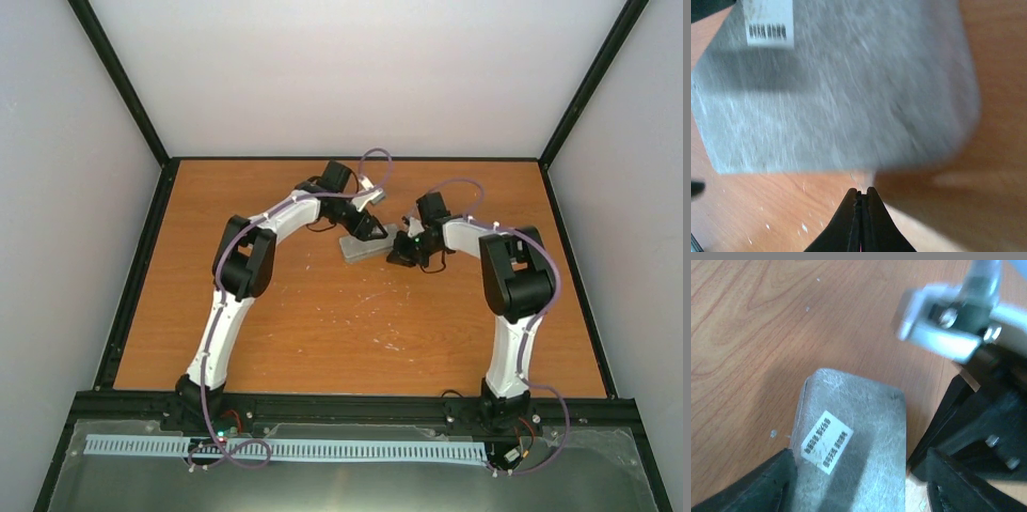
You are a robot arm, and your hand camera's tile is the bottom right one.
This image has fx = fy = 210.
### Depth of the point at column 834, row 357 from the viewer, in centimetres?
Maybe 16.5 centimetres.

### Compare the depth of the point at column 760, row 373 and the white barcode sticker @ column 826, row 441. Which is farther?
The point at column 760, row 373 is more distant.

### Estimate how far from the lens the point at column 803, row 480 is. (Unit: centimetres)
That's 9.6 centimetres.

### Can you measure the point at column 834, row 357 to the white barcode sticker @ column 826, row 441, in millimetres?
Roughly 78 millimetres.

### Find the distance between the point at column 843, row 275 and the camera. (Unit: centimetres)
19.7 centimetres.

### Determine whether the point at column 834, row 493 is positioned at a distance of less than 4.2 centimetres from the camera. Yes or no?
no

